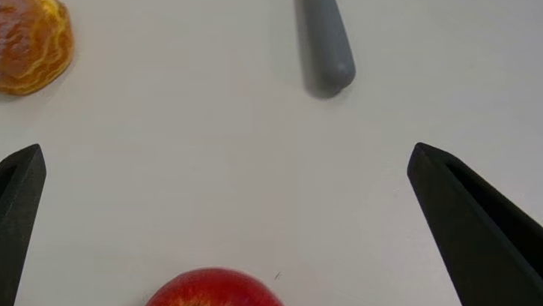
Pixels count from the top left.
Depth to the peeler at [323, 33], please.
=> 320 mm
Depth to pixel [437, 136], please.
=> 316 mm
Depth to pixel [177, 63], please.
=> 331 mm
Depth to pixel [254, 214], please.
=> 293 mm
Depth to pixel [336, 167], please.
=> 306 mm
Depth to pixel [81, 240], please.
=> 282 mm
